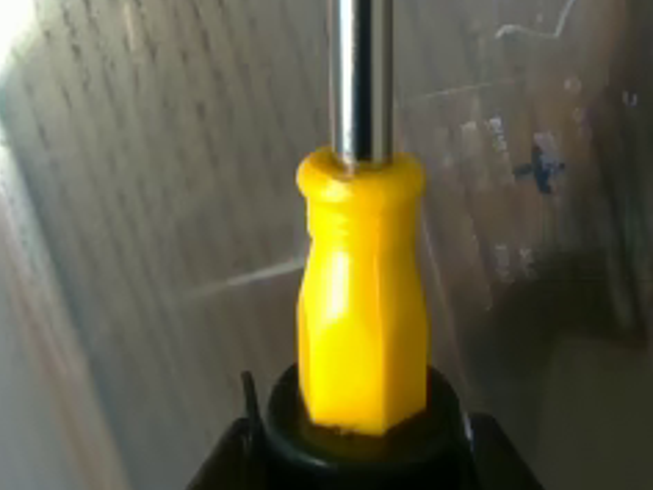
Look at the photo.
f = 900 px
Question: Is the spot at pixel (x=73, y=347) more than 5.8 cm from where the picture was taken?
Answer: Yes

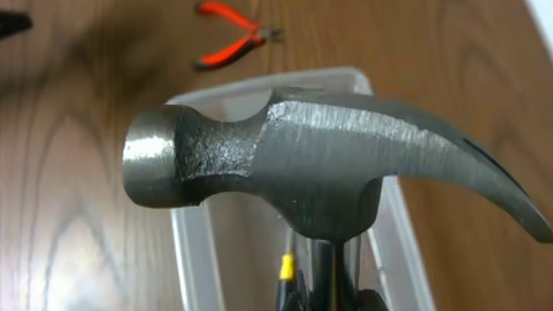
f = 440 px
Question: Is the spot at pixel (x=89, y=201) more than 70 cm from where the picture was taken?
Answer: No

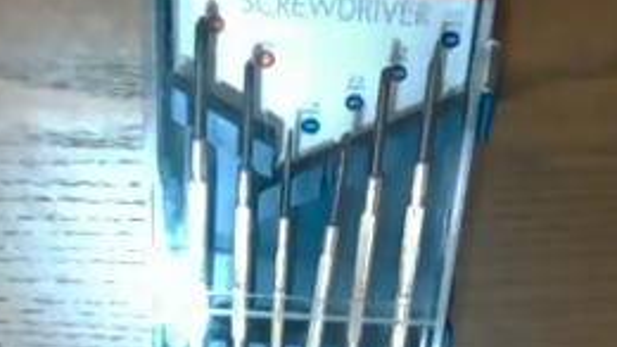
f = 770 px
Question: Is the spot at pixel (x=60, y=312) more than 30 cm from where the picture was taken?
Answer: No

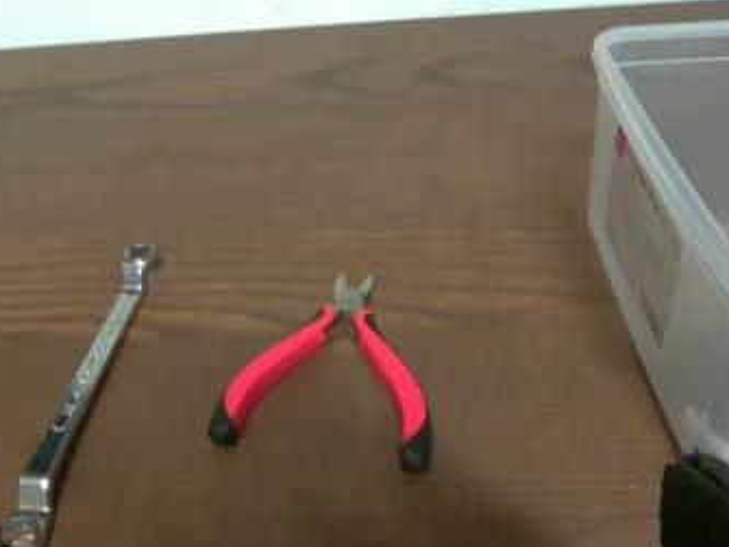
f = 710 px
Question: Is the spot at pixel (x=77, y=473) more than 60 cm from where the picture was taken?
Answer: No

